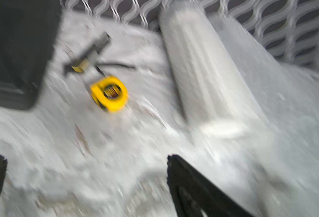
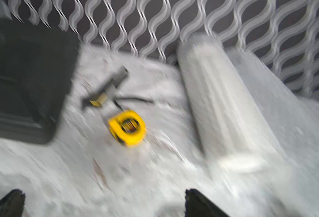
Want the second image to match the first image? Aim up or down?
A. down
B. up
A

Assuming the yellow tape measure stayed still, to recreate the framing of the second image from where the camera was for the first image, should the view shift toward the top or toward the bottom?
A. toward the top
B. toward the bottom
A

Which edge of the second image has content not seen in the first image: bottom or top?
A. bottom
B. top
B

